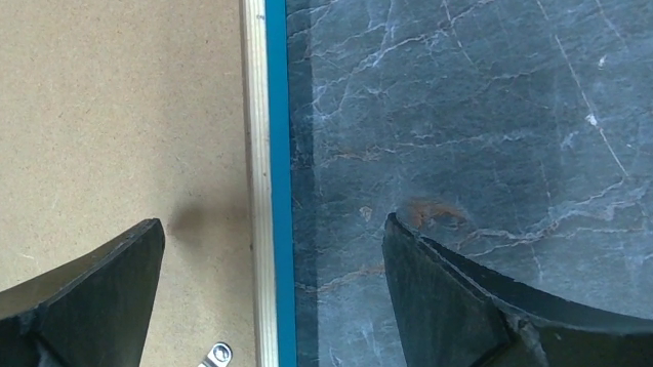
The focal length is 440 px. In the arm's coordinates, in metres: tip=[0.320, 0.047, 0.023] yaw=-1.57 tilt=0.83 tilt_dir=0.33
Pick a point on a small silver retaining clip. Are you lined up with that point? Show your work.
Small silver retaining clip: at (213, 365)
Where the gripper would land, going straight down: (280, 222)
Gap right in the image ~ -0.027 m
Gap up in the image ~ -0.058 m
Image right, in the arm's axes = (cos(yaw), sin(yaw)) = (cos(-1.57), sin(-1.57)) = (0.001, -1.000)
Image up, in the arm's axes = (-sin(yaw), cos(yaw)) = (1.000, 0.001)
Move = gap right * image right + gap up * image up = -0.027 * (0.001, -1.000) + (-0.058) * (1.000, 0.001) = (-0.058, 0.027) m
Goal = tip + move = (0.320, 0.047) + (-0.058, 0.027) = (0.262, 0.074) m
Length of the move = sqrt((-0.058)**2 + 0.027**2) = 0.064 m
Lined up (within 0.02 m)? 0.064 >= 0.02, so no
